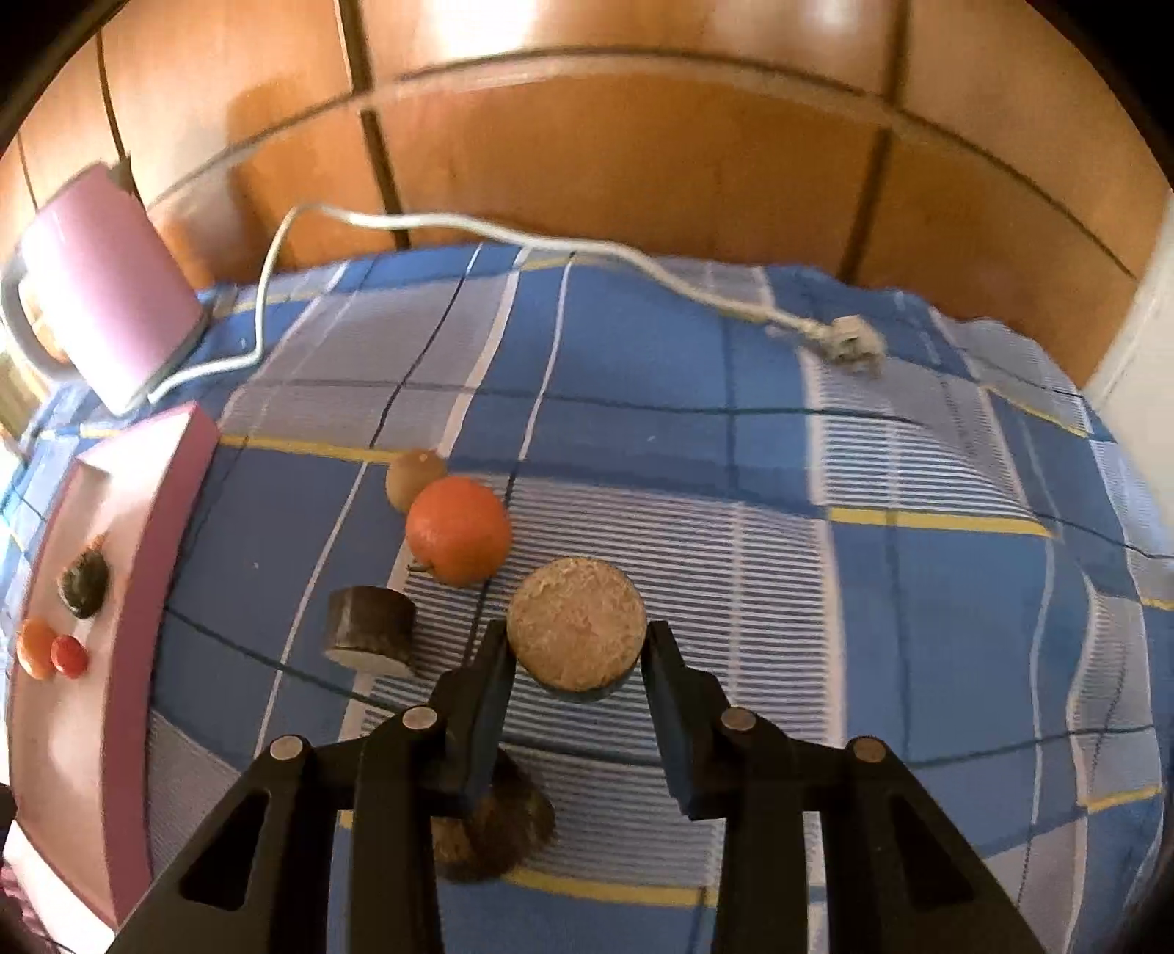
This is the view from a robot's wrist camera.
[request] Find the small orange at (458, 528) in the image. Is the blue plaid cloth at (927, 555) to the right or left of it?
[reply] right
[request] Is the small orange at (458, 528) less broad than 2 cm? (Y/N)
[reply] N
